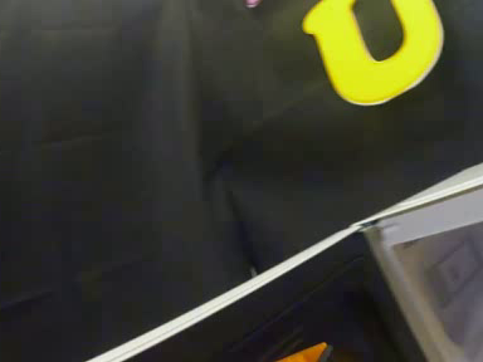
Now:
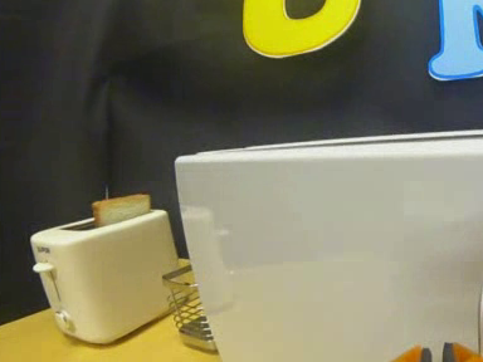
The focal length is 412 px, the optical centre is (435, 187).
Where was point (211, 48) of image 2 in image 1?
[309, 112]
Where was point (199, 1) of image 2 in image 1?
[278, 69]
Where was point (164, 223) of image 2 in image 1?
hidden
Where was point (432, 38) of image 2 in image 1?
out of view
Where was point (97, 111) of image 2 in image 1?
[218, 198]
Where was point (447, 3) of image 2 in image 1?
out of view
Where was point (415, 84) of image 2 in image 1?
out of view
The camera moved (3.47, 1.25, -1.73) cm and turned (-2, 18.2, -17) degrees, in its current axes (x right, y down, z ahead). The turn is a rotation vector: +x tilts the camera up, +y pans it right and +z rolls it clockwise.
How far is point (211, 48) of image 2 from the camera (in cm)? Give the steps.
In image 1: (309, 112)
Lens distortion: too large to triangulate
Depth by eye ≈ 71.0 cm
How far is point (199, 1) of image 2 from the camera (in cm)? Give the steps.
In image 1: (278, 69)
Lens distortion: too large to triangulate
Depth by eye ≈ 70.9 cm
